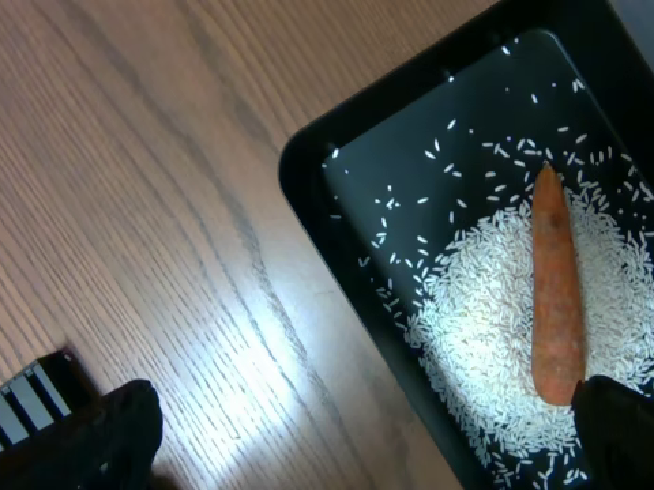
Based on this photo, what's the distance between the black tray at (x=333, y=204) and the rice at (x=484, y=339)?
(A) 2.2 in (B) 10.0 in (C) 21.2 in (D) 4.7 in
D
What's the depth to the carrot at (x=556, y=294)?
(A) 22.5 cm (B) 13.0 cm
A
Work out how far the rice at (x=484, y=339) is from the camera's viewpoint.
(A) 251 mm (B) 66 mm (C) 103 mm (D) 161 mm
A
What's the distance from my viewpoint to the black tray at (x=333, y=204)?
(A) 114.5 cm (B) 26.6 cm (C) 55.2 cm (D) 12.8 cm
B
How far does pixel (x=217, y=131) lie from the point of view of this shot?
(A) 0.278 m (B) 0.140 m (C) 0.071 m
A
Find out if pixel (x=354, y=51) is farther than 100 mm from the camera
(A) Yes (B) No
A
